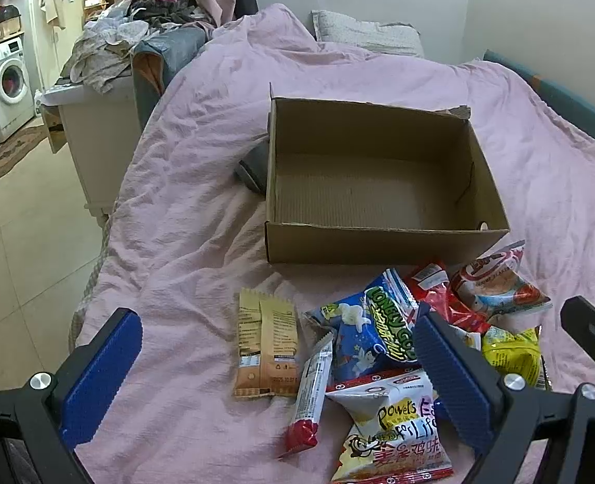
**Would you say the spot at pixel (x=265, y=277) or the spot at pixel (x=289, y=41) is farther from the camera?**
the spot at pixel (x=289, y=41)

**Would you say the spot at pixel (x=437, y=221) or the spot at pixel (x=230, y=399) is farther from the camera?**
the spot at pixel (x=437, y=221)

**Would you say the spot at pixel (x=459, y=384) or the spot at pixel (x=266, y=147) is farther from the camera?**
the spot at pixel (x=266, y=147)

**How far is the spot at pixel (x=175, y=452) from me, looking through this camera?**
19.7 centimetres

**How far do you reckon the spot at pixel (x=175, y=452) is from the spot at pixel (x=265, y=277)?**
21.1 centimetres

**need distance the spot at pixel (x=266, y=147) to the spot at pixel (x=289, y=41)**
71.8 centimetres

